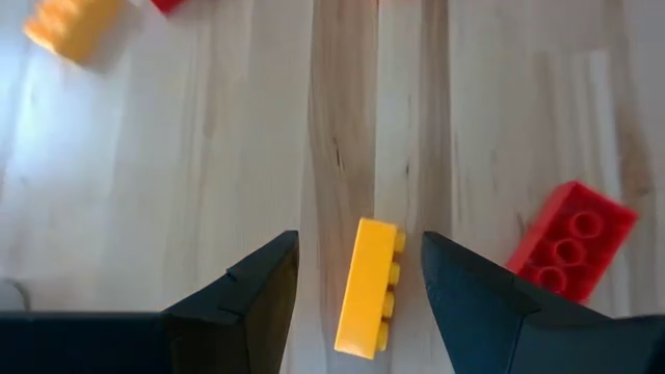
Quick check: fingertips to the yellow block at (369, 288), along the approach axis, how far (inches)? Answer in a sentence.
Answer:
It's 1.7 inches.
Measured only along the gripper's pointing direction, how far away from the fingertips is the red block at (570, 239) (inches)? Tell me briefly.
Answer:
About 1.9 inches along the axis.
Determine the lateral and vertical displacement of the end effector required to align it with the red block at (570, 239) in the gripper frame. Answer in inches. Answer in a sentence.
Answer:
It's 4.1 inches right and 0.9 inches down.
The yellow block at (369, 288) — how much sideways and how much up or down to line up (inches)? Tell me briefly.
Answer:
0.3 inches right and 1.9 inches down, roughly.
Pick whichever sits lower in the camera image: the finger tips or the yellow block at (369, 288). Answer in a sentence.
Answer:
In the camera image, the yellow block at (369, 288) appears lower than the finger tips.
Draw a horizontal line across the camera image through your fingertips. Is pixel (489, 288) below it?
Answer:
Yes.
